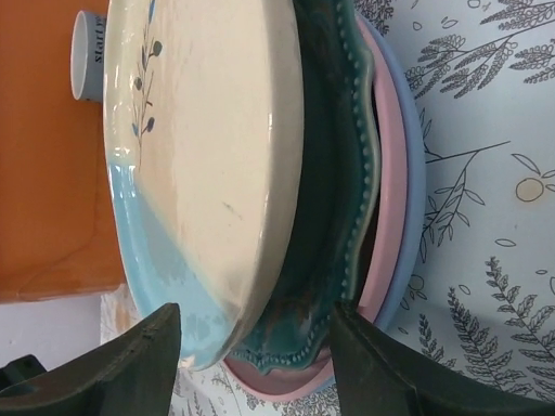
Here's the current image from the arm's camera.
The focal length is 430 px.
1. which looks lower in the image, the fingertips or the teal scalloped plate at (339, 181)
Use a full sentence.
In the image, the fingertips appear lower than the teal scalloped plate at (339, 181).
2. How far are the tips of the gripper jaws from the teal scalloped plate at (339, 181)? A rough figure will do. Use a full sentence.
The teal scalloped plate sits 2 in from the gripper's fingertips.
